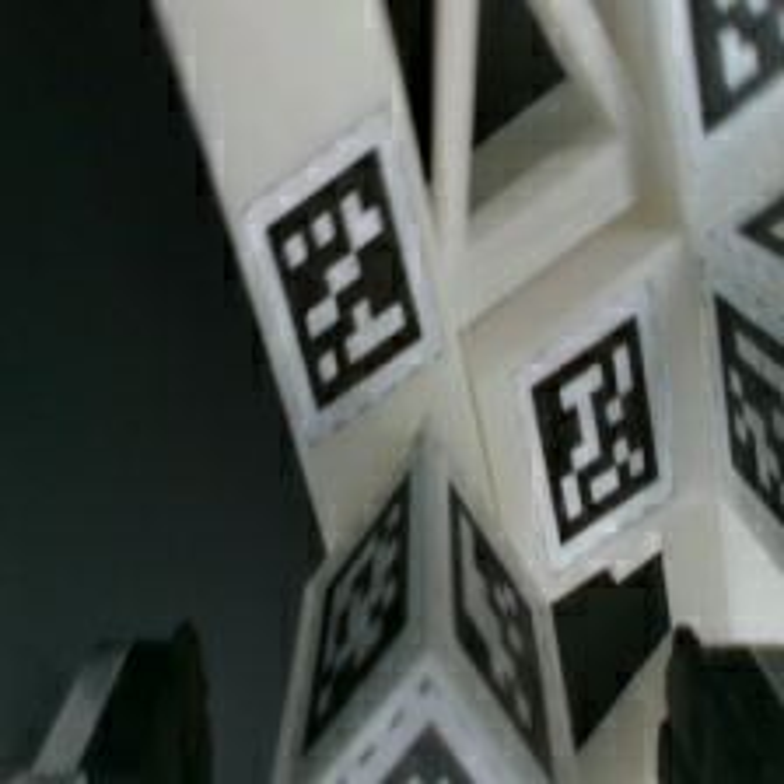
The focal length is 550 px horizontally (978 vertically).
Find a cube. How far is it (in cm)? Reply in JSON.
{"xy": [421, 649], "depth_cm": 6.6}
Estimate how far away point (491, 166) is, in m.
0.116
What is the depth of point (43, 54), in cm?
16.2
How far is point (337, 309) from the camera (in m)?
0.095
